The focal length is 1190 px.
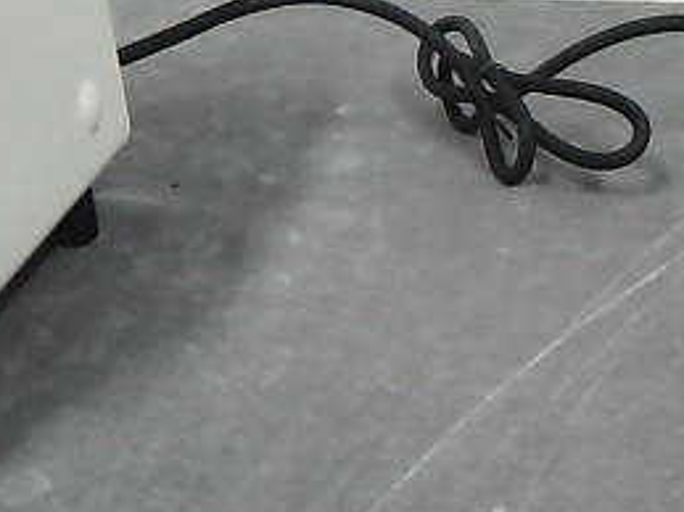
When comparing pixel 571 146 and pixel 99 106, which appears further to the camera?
pixel 571 146

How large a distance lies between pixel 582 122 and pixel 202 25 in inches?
6.81

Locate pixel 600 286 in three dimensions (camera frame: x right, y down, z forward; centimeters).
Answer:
(9.2, 1.0, 41.9)

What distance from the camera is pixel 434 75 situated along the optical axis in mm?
562

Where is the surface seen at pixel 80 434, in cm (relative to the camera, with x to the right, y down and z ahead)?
(-7.6, 5.3, 36.0)

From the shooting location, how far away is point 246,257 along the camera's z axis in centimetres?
45.3

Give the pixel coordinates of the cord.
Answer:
[516, 98]

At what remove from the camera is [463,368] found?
0.378 meters

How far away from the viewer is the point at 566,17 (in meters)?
0.694

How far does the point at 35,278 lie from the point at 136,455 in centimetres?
11.9

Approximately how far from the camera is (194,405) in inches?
14.54

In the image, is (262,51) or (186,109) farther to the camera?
(262,51)

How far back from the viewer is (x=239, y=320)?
16.28 inches

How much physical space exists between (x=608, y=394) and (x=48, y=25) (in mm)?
215

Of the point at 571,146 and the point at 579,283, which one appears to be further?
the point at 571,146

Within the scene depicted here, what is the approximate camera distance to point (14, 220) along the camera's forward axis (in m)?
0.389

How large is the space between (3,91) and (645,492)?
22.3cm

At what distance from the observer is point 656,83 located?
1.942 feet
